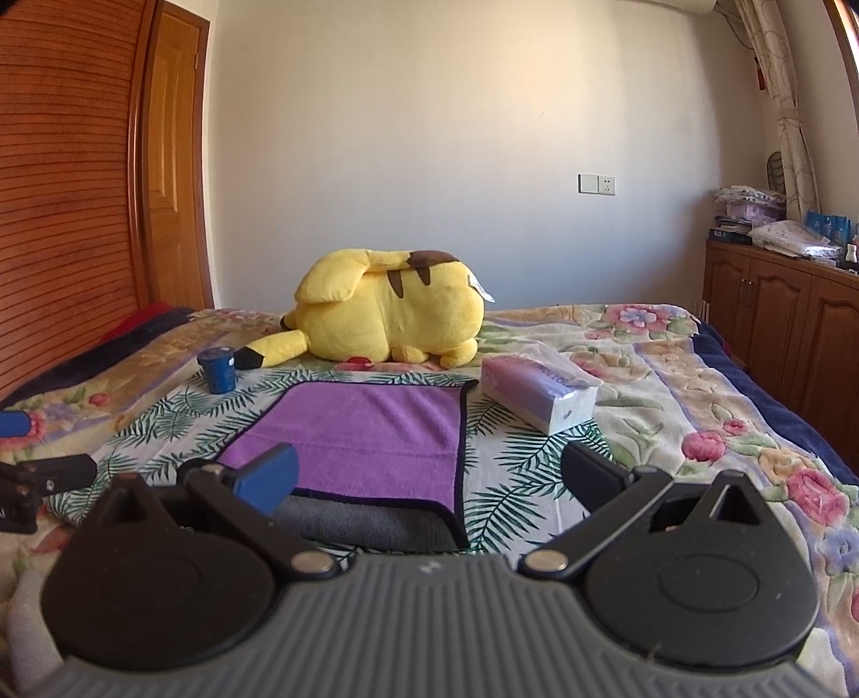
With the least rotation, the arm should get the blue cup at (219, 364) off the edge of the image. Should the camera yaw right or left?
right
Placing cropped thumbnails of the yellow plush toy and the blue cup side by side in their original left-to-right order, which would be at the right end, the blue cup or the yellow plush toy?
the yellow plush toy
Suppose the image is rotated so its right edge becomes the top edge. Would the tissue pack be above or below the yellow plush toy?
above
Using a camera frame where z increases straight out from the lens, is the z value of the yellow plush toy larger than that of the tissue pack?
yes
